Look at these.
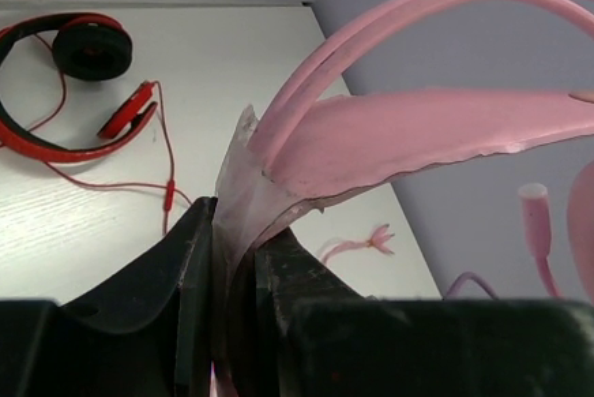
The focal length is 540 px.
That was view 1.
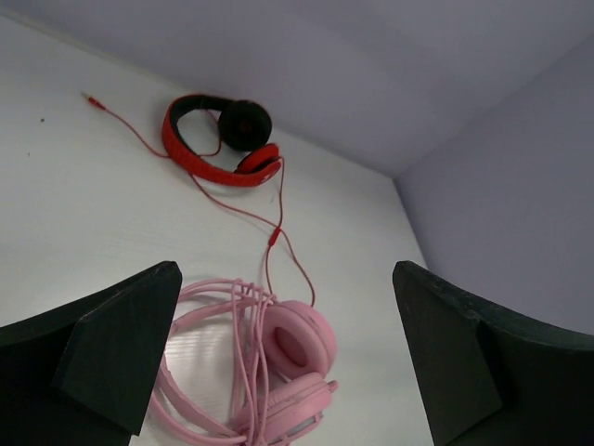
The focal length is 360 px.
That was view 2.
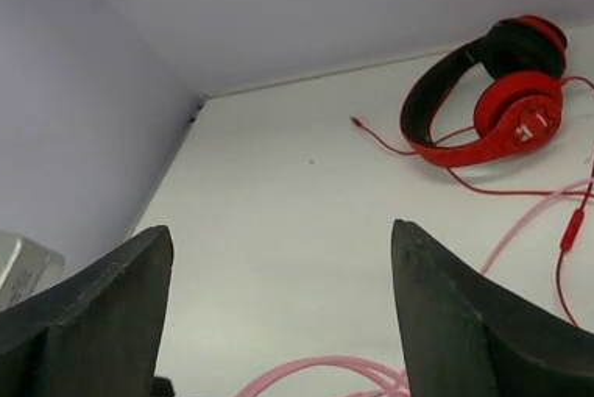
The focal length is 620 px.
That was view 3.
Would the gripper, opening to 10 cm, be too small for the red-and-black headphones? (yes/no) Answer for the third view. Yes.
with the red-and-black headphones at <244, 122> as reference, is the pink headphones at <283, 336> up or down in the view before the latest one down
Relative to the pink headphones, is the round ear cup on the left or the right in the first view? left
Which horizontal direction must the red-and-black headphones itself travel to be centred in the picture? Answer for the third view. left
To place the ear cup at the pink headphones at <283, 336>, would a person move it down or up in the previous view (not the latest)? down
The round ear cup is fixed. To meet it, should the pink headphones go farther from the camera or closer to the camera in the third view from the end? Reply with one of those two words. farther
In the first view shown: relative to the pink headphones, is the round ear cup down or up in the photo up
